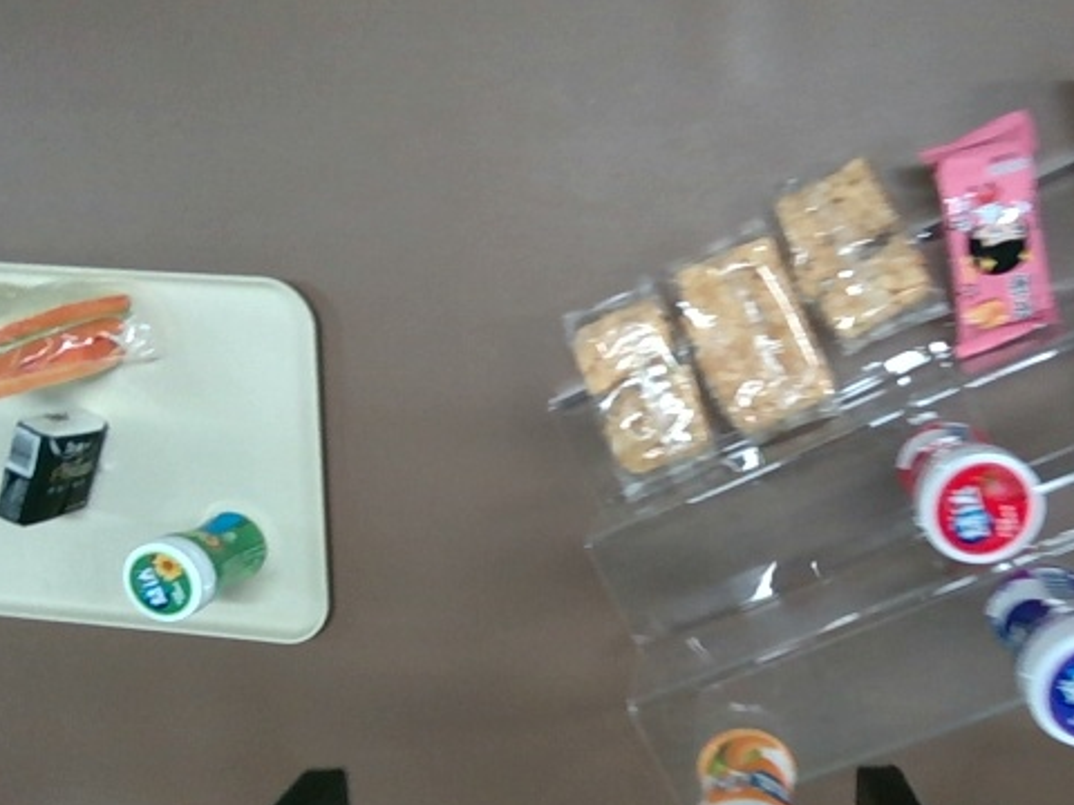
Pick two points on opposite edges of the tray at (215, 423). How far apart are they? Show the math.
Real span ≈ 27.2 cm
Edge pixels: (123, 627), (143, 272)
Span in pixels = √((143 - 123)² + (627 - 272)²) = 356 px
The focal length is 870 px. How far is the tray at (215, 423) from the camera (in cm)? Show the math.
Depth = focal length × real span / span in pixels = 870 × 27.2 / 356 = 66.5 cm
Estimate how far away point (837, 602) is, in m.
0.59
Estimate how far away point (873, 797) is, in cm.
12.7
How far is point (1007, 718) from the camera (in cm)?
61.0
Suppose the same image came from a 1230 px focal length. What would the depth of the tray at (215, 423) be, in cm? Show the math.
Depth = focal length × real span / span in pixels = 1230 × 27.2 / 356 = 94.0 cm
